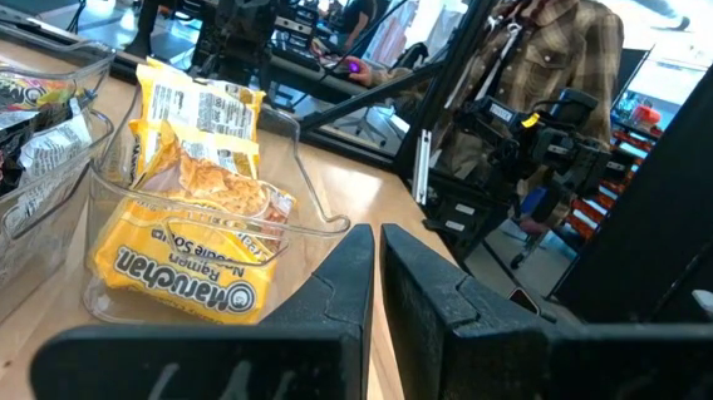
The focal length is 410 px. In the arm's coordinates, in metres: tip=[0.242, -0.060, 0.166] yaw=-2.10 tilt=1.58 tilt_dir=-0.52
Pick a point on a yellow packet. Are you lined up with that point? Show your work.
Yellow packet: pixel (215, 289)
Spot straight below the gripper: below the image
Offset right in the image ≈ -0.048 m
Offset up in the image ≈ 0.133 m
Image right, in the arm's axes = (cos(yaw), sin(yaw)) = (cos(-2.10), sin(-2.10)) = (-0.505, -0.863)
Image up, in the arm's axes = (-sin(yaw), cos(yaw)) = (0.863, -0.505)
Move = offset right × image right + offset up × image up = -0.048 × (-0.505, -0.863) + 0.133 × (0.863, -0.505) = (0.139, -0.026) m
New position = tip + move = (0.242, -0.060) + (0.139, -0.026) = (0.381, -0.086) m
Distance to move = √(0.139² + (-0.026)²) = 0.141 m
Lined up (within 0.02 m)? 0.141 ≥ 0.02, so no
